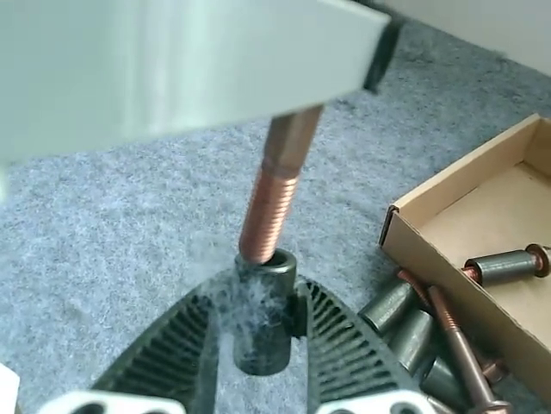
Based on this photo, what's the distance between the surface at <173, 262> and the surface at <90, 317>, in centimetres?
5.4 centimetres.
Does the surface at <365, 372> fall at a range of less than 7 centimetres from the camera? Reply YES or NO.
NO.
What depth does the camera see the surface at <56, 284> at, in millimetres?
231 millimetres.
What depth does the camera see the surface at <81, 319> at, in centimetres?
21.8 centimetres.
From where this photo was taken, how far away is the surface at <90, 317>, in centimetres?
21.9 centimetres.
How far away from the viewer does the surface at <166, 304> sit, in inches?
8.9 inches.
